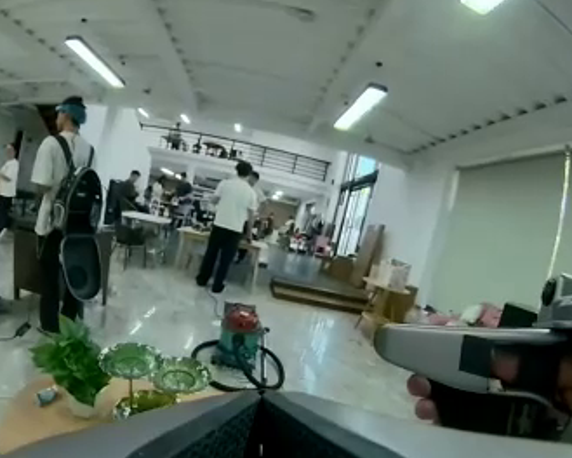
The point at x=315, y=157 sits 5.44 meters from the camera.
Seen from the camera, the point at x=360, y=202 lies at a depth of 5.48 meters.
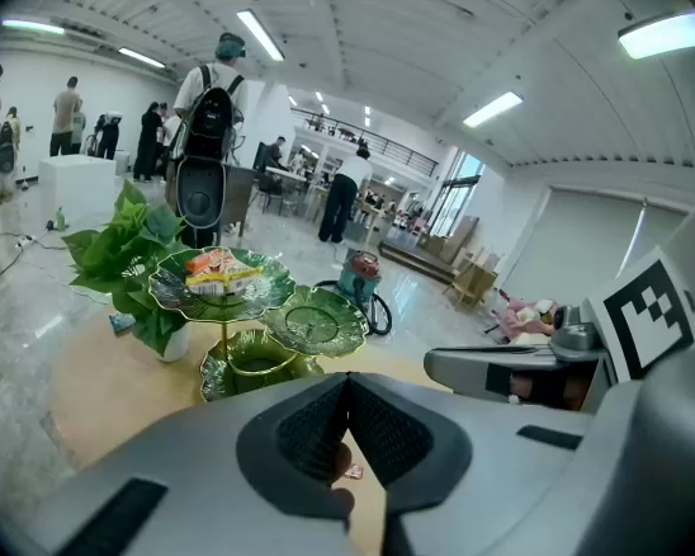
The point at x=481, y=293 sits 2.67 meters from the camera.
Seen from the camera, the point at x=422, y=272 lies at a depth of 3.53 meters.
